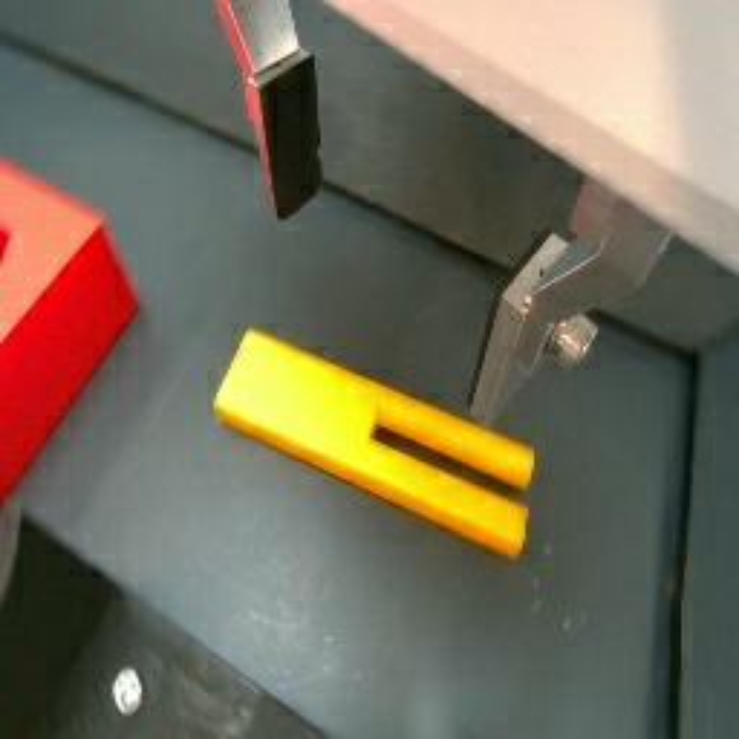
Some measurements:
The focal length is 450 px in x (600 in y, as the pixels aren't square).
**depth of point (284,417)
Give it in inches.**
8.4 in.

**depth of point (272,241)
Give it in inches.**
11.0 in.

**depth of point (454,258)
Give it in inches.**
10.9 in.

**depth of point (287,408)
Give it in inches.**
8.5 in.

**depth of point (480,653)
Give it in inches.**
7.4 in.

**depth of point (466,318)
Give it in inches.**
10.2 in.

